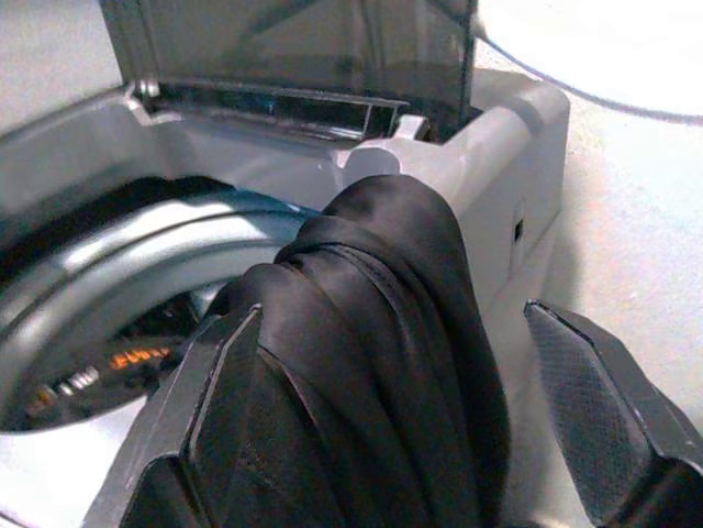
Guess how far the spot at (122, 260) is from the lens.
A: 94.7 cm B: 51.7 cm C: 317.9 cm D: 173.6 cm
B
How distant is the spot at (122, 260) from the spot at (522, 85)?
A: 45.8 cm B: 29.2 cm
A
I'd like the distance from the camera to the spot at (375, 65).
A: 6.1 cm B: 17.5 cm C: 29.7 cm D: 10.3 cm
C
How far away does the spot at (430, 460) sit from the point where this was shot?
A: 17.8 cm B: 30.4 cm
A
